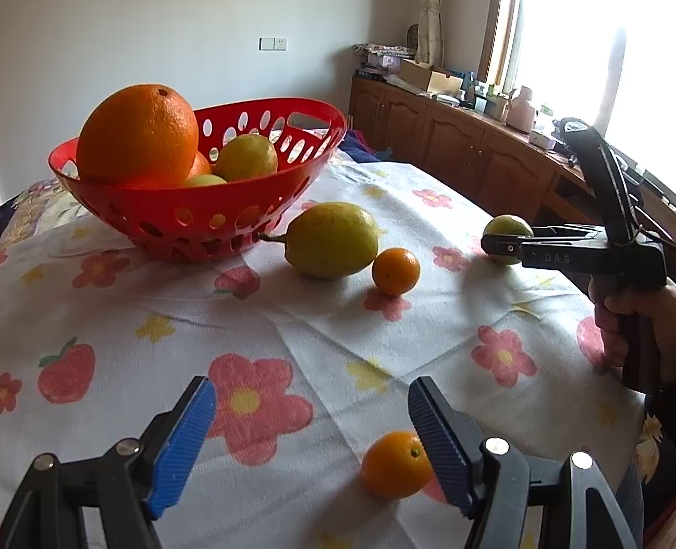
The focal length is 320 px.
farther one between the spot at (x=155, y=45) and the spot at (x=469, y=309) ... The spot at (x=155, y=45).
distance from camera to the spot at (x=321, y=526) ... 11 cm.
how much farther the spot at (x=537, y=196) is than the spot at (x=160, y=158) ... 94 cm.
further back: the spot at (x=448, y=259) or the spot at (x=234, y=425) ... The spot at (x=448, y=259).
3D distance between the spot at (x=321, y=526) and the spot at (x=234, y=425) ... 7 cm.
